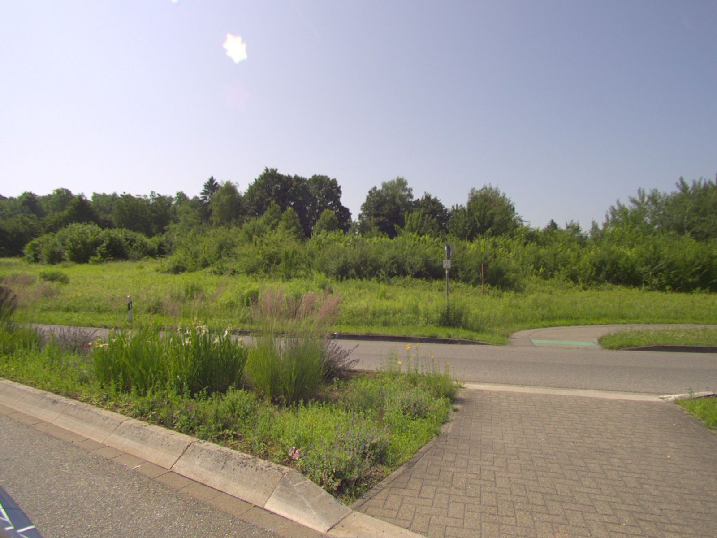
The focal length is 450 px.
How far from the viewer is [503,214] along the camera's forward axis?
5262 centimetres

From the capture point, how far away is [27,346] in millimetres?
6742

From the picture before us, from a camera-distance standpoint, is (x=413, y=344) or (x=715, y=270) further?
(x=715, y=270)

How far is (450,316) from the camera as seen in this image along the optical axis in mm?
13620

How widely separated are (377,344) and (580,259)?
19.2 meters

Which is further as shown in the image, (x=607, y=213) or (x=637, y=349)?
(x=607, y=213)

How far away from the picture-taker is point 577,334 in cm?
1463

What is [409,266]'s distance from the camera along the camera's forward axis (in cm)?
2493

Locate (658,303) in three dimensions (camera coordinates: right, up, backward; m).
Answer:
(13.60, -1.53, -20.78)

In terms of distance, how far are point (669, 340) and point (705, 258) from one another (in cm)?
1786

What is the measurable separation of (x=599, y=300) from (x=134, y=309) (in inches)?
815

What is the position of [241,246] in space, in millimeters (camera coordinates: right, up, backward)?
(-8962, 1698, -33817)

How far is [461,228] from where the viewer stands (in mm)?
39655

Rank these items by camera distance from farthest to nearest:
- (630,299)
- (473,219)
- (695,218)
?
(695,218) → (473,219) → (630,299)

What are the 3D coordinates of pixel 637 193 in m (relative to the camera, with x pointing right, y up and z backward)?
(41.77, 11.04, -68.29)

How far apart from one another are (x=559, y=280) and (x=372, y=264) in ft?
33.7

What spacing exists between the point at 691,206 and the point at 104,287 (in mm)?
69243

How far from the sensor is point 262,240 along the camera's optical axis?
3014 centimetres

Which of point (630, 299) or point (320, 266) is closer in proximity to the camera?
point (630, 299)

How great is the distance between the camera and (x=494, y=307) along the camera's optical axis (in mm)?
18472

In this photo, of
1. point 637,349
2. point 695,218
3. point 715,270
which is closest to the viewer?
point 637,349

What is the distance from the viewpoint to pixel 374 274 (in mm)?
25169

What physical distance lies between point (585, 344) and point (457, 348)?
12.6 ft
